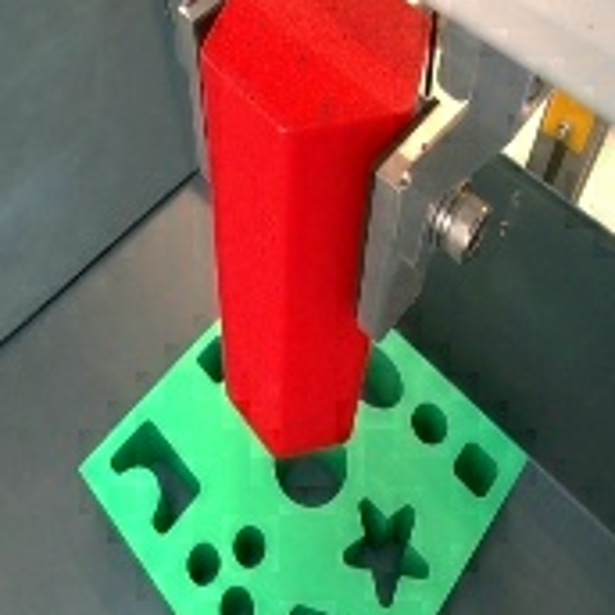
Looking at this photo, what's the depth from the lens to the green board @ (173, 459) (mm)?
around 410 mm
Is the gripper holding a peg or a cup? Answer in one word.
Peg
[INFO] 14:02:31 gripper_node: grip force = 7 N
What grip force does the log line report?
7 N
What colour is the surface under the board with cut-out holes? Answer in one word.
Grey
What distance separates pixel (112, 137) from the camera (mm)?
around 543 mm
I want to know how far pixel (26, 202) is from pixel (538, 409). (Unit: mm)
around 457 mm
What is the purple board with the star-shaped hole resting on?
The board is green, on a grey surface.
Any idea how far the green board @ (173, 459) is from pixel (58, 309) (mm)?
around 187 mm
